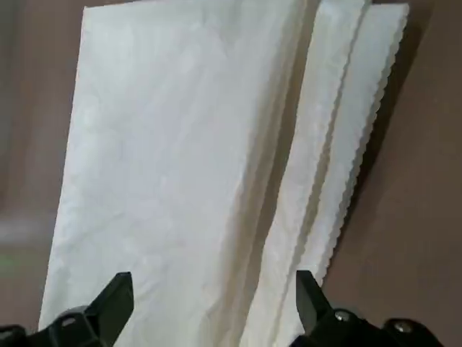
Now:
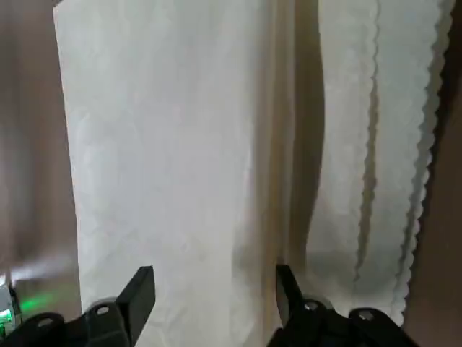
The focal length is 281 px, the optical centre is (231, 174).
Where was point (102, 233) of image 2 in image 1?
[87, 212]
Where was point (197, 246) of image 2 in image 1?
[178, 236]
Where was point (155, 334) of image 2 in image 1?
hidden
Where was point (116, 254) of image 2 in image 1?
[97, 232]
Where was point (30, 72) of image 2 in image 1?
[36, 47]
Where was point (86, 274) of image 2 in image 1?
[59, 246]
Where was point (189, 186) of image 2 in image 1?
[182, 189]
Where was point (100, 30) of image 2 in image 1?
[128, 42]
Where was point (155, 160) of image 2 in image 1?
[156, 162]
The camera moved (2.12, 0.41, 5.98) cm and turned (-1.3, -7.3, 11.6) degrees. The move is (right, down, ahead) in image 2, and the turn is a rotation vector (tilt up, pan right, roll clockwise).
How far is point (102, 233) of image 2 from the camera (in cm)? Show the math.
Match in image 1: (87, 212)
Lens distortion: small
Without the rotation = (87, 212) rotated by (1.3, 7.3, -11.6) degrees = (139, 227)
Parallax in x = 139 - 102 = 37 px
Pixels from centre = 139 - 231 = -92 px
Depth = (focal length * move right - pixels from centre * move ahead) / parallax = (281 * 2.12 - (-92) * 5.98) / 37 = (595.72 - (-550.16)) / 37 = 1145.88 / 37 = 31.0 cm
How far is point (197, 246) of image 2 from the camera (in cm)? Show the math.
Match in image 1: (178, 236)
Lens distortion: small
Without the rotation = (178, 236) rotated by (1.3, 7.3, -11.6) degrees = (227, 234)
Parallax in x = 227 - 197 = 30 px
Pixels from centre = 227 - 231 = -4 px
Depth = (focal length * move right - pixels from centre * move ahead) / parallax = (281 * 2.12 - (-4) * 5.98) / 30 = (595.72 - (-23.92)) / 30 = 619.64 / 30 = 20.7 cm
